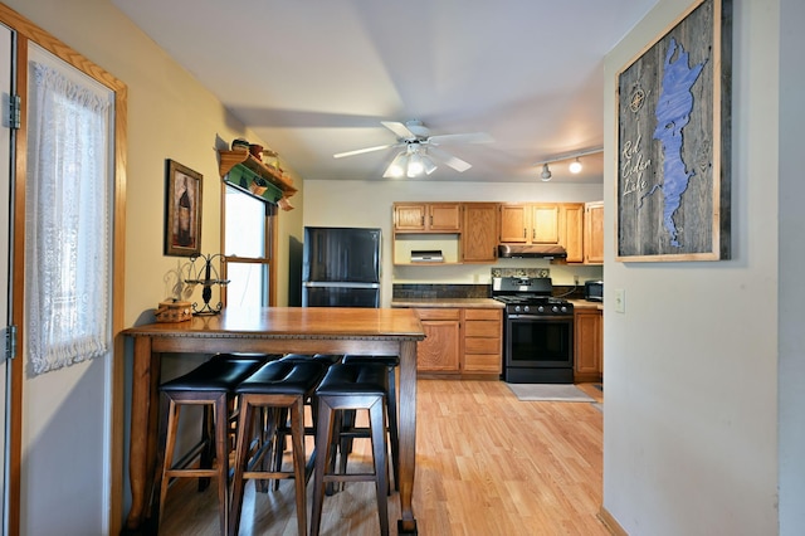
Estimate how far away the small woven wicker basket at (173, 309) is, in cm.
186.2
